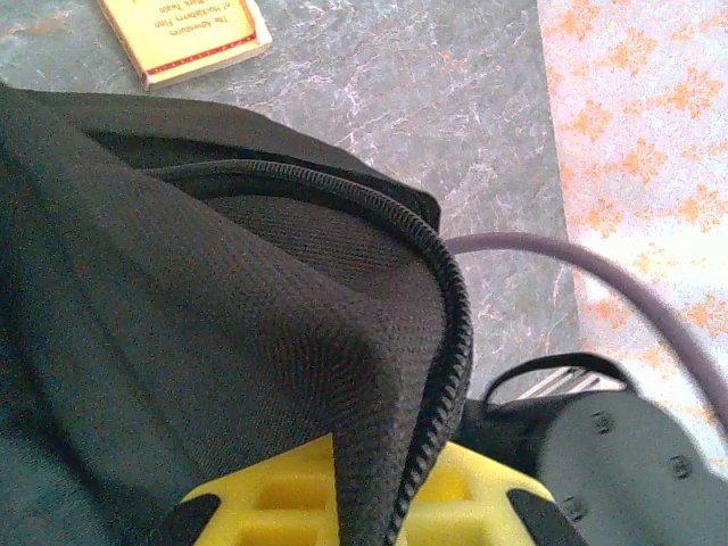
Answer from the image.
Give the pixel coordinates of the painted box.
No painted box in view, so I can't say.

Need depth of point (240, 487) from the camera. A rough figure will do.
7 centimetres

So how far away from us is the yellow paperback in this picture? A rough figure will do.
33 centimetres

